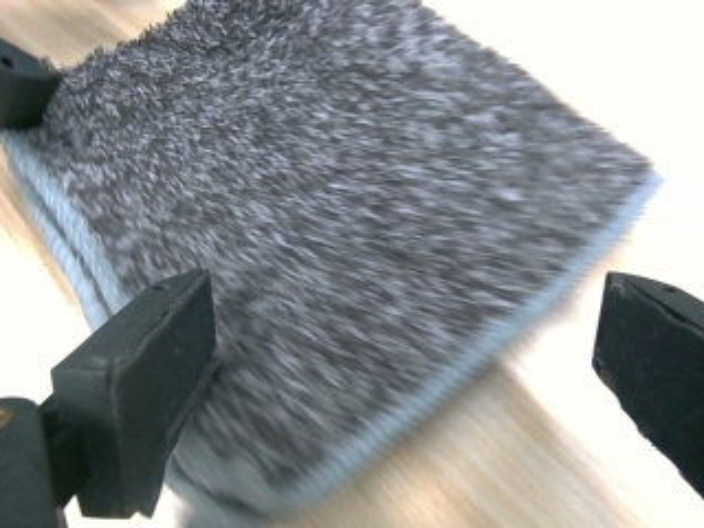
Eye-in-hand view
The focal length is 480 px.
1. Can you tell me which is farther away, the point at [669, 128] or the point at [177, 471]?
the point at [669, 128]
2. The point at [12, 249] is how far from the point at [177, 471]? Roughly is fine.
9 cm
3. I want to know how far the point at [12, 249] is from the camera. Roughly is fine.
14 cm
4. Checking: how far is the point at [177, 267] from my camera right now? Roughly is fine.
11 cm
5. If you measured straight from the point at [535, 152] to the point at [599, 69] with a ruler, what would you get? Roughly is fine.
6 cm
